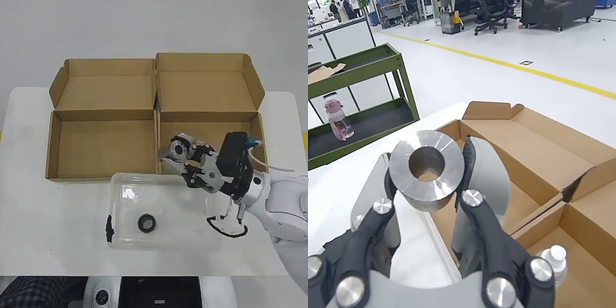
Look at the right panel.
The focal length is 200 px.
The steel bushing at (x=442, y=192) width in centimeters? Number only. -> 3.9
